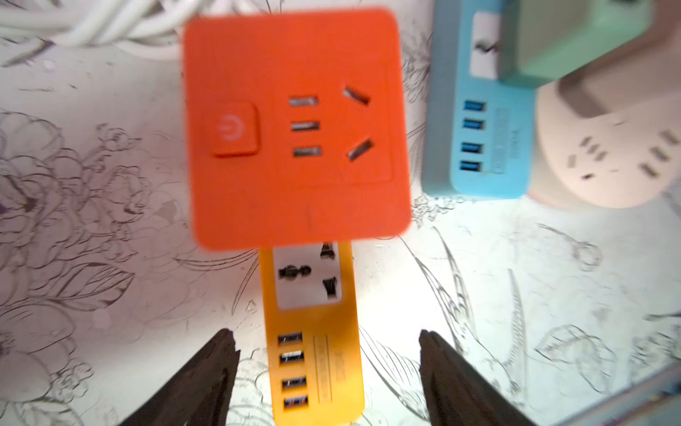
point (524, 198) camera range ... 165mm.
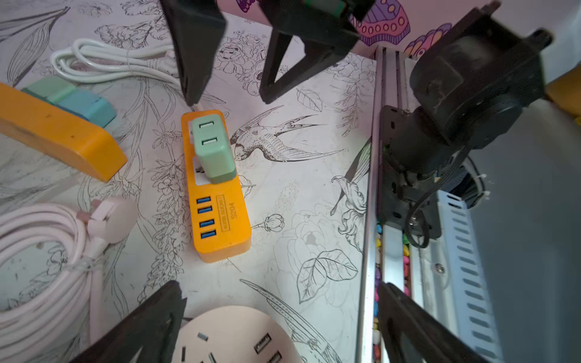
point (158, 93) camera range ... 290mm.
